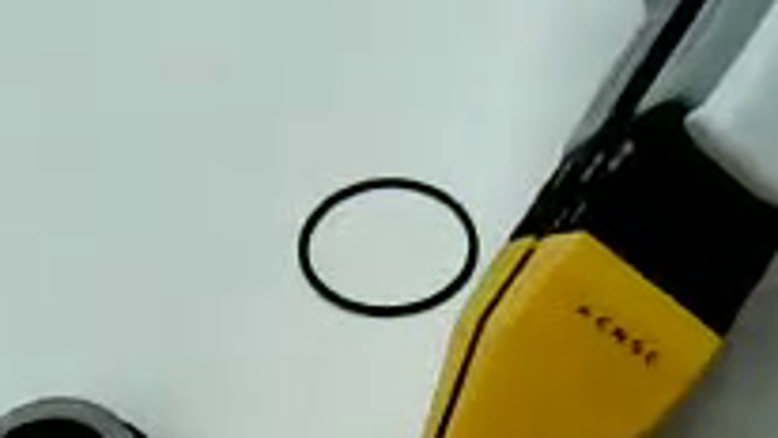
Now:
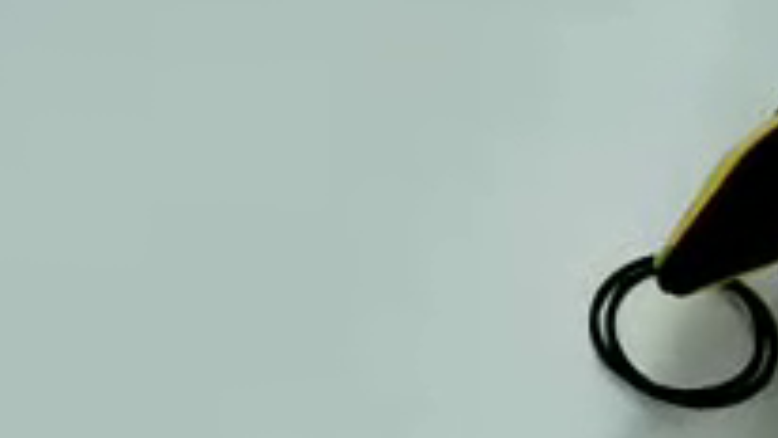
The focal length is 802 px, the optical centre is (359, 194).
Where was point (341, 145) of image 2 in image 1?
[104, 104]
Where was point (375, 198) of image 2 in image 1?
[128, 148]
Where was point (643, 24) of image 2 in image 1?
out of view
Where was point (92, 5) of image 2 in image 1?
out of view
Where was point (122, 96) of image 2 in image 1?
out of view
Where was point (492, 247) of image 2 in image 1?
[226, 180]
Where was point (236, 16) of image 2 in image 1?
out of view
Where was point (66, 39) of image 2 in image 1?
out of view
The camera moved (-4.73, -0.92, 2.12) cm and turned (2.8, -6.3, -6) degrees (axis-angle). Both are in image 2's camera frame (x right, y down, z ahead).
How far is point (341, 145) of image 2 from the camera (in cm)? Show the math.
Same point in image 1: (104, 104)
Lens distortion: too large to triangulate
Depth ≈ 24.0 cm
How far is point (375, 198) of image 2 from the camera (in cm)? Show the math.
Same point in image 1: (128, 148)
Lens distortion: too large to triangulate
Depth ≈ 22.1 cm
